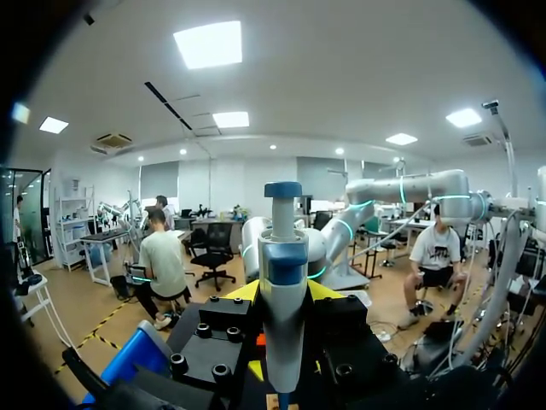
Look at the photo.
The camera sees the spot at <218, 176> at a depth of 16 feet.
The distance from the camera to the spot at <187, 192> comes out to 16 feet.
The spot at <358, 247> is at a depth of 14 feet.
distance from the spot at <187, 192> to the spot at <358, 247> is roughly 17 feet
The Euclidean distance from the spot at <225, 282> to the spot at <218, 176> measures 11 feet.
